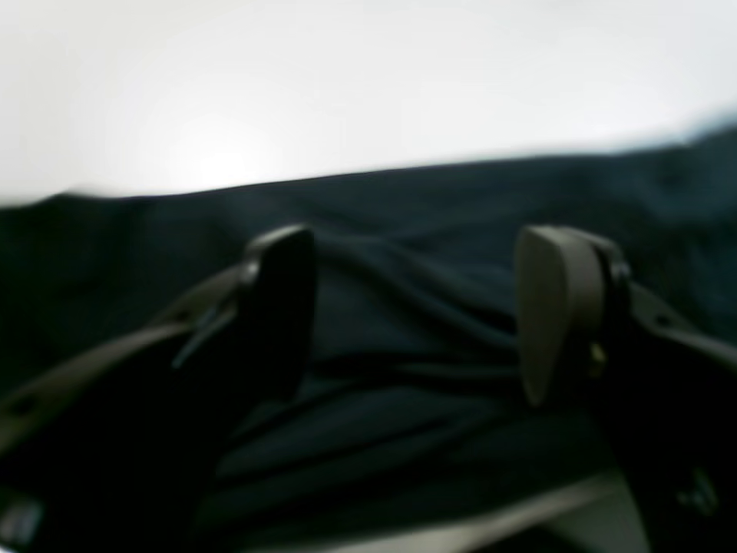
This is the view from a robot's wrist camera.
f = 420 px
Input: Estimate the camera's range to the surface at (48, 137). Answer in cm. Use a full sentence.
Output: The surface at (48, 137) has a depth from the camera of 20.9 centimeters.
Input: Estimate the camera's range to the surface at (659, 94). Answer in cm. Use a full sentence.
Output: The surface at (659, 94) has a depth from the camera of 27.8 centimeters.
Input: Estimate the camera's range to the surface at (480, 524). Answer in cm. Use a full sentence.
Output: The surface at (480, 524) has a depth from the camera of 18.3 centimeters.
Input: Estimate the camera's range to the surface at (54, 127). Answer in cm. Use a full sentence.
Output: The surface at (54, 127) has a depth from the camera of 21.1 centimeters.
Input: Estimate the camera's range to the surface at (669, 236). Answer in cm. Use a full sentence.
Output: The surface at (669, 236) has a depth from the camera of 25.0 centimeters.
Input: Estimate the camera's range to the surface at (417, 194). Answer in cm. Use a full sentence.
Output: The surface at (417, 194) has a depth from the camera of 22.5 centimeters.
